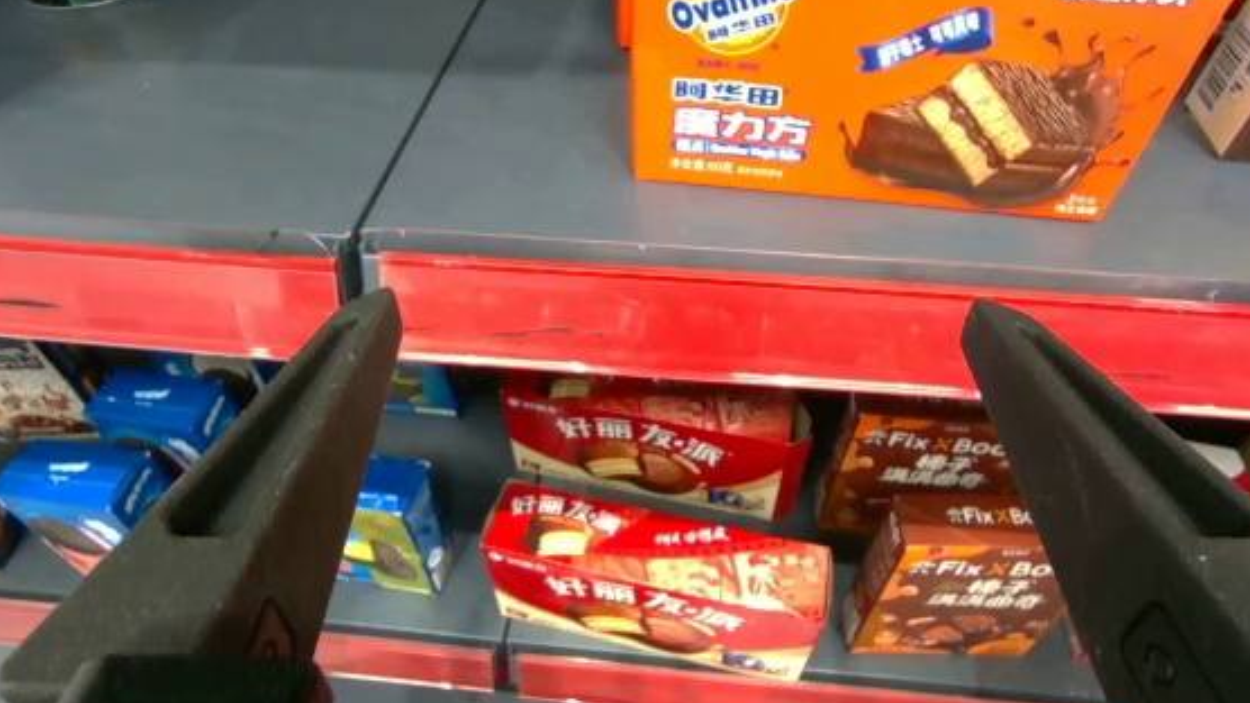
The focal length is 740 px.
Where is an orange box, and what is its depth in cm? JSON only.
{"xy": [934, 70], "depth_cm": 22.9}
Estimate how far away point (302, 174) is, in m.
0.29
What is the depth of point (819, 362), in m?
0.26
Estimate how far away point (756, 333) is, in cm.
25.7
